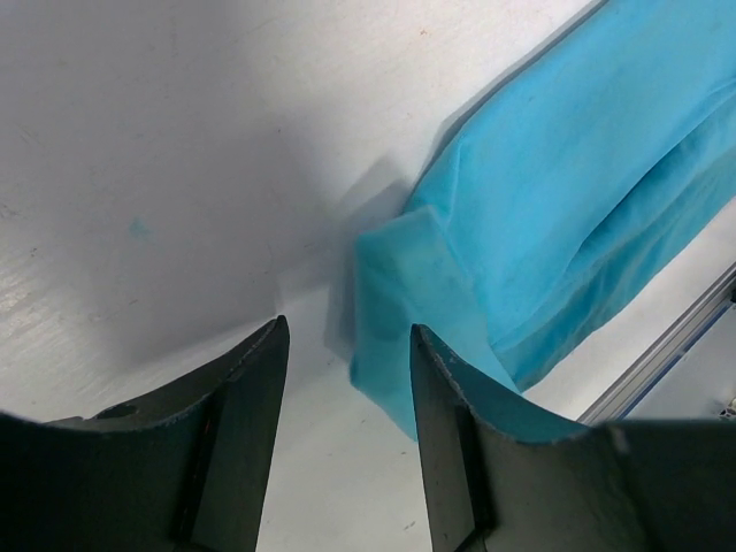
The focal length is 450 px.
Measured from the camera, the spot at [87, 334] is 126 mm away.
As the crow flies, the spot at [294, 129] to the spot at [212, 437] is 90 mm.
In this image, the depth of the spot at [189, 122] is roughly 116 mm.
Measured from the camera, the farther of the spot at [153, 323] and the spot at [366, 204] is the spot at [366, 204].
